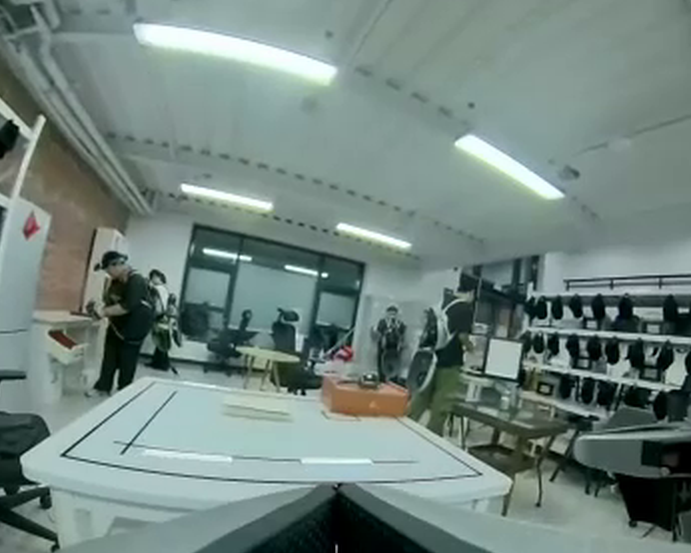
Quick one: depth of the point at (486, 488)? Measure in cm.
~42.6 centimeters

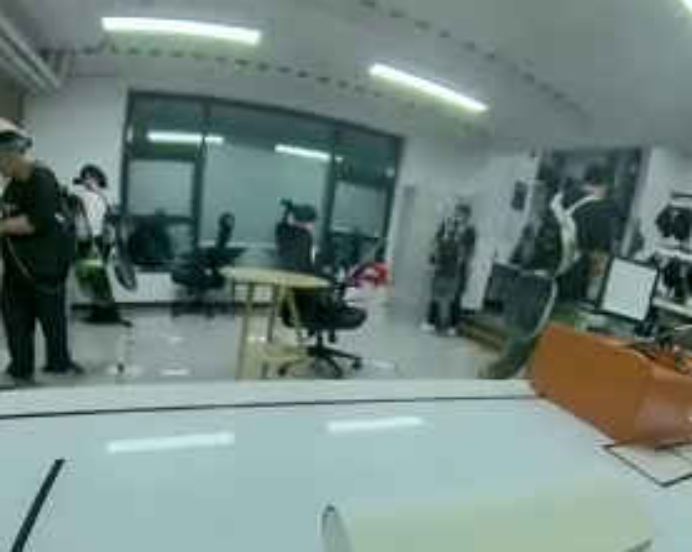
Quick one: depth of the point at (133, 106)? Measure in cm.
~452.8 centimeters

